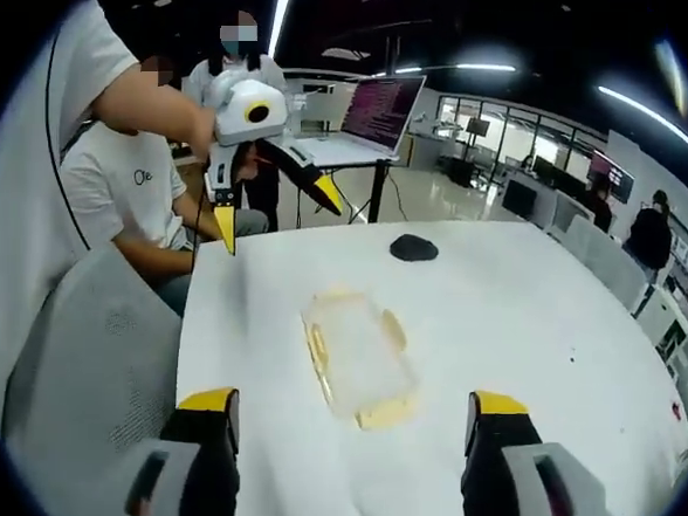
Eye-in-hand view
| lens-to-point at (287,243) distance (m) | 0.488 |
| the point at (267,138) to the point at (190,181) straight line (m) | 1.385 |
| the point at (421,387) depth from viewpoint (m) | 0.251 |
